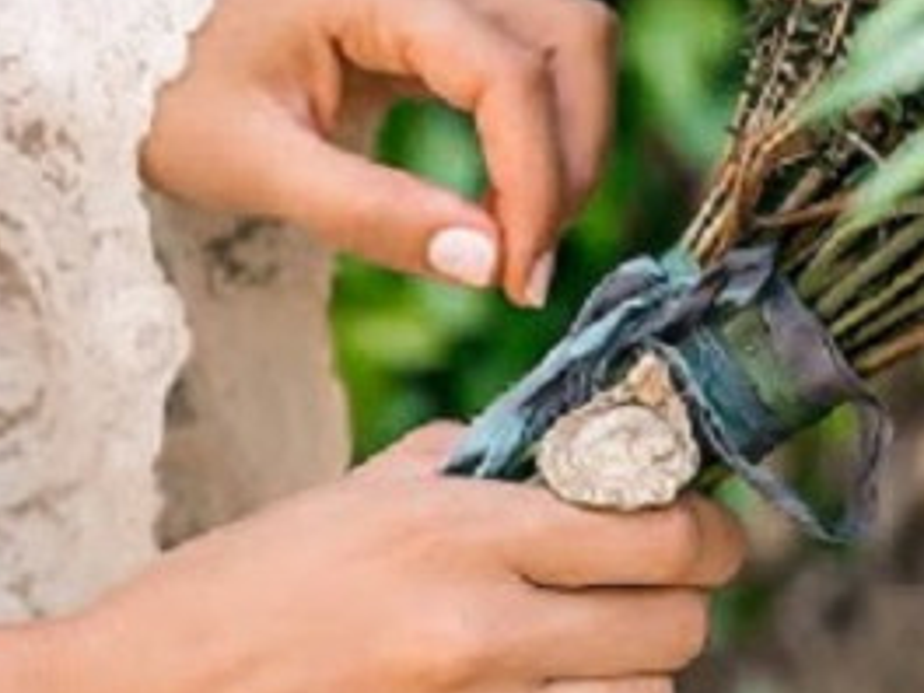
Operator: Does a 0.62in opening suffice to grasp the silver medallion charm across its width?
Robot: no
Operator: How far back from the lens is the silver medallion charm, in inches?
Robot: ~36.3in
